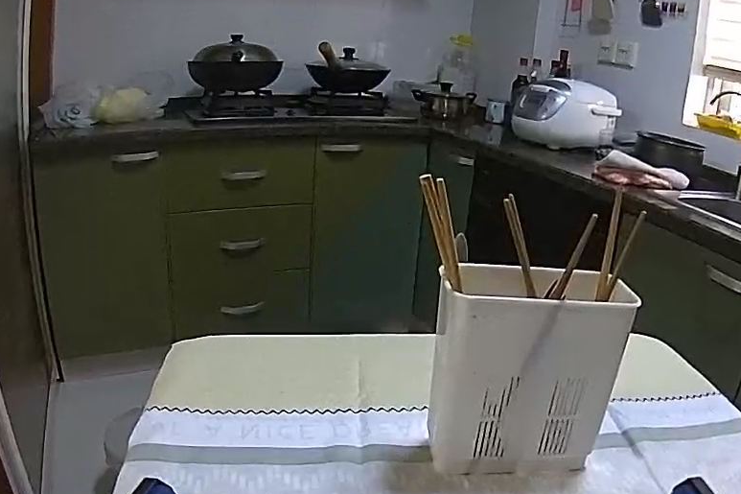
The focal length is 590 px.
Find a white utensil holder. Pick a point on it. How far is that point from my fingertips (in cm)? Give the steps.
Where the fingertips would meet: pixel (420, 476), depth ~ 13.1 cm
White utensil holder: pixel (524, 374), depth ~ 42.2 cm
Ahead = object depth - fingertip depth = 42.2 - 13.1 = 29.1 cm
Right of the fingertips ~ 7.5 cm
Down from the fingertips ~ 0.3 cm
Distance = sqrt(ahead**2 + right**2 + down**2) = sqrt(29.1**2 + 7.5**2 + 0.3**2) = 30.1 cm
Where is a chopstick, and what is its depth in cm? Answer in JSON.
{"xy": [557, 293], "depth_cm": 42.1}
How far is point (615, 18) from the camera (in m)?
1.78
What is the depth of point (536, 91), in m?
1.66
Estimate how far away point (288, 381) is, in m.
0.57
